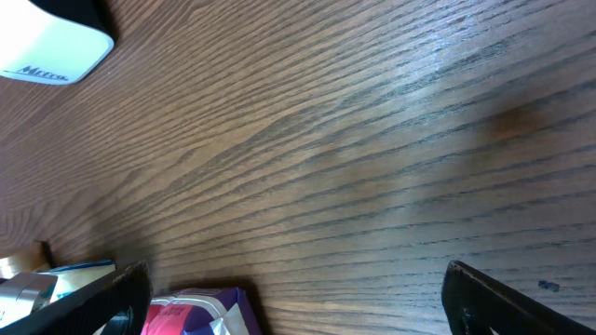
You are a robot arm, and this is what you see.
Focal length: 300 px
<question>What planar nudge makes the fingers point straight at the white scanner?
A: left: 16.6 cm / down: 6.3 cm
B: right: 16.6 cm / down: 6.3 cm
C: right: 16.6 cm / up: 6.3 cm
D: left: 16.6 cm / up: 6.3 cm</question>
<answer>D</answer>
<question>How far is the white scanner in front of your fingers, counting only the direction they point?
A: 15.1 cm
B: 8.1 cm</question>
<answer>A</answer>
